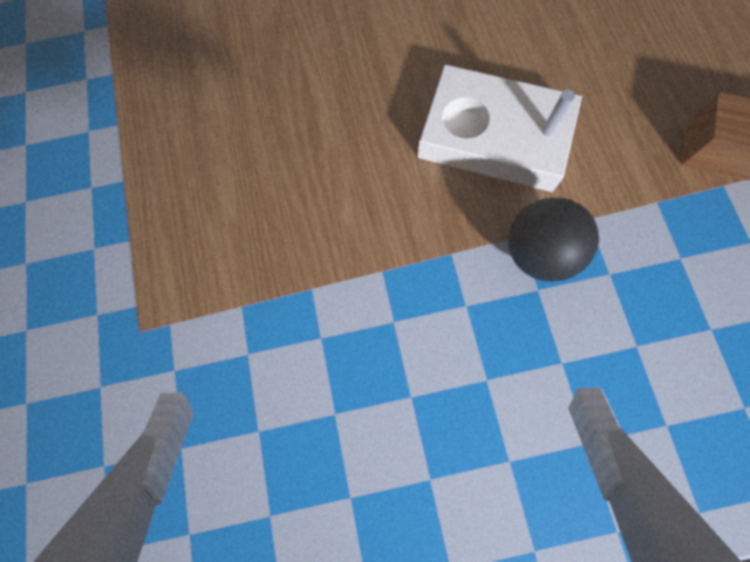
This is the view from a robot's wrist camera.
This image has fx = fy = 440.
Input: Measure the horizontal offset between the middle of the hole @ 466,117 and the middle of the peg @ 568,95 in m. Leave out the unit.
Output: 0.042
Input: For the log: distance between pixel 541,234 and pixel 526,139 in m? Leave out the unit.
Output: 0.063
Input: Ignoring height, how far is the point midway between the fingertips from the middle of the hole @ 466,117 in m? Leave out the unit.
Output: 0.149
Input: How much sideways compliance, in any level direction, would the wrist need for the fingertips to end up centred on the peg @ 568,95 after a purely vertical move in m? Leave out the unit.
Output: 0.158
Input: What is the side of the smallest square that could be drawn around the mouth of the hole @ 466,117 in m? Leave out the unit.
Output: 0.025
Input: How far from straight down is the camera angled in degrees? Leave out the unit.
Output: 15
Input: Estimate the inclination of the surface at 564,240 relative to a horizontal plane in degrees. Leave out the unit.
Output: 22
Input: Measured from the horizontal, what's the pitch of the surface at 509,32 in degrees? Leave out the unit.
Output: 0
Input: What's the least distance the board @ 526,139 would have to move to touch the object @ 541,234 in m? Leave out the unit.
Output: 0.017
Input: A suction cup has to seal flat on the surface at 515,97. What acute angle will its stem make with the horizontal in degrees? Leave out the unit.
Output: 90
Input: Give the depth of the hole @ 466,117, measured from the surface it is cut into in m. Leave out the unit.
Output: 0.011
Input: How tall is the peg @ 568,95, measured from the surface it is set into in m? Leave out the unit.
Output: 0.028
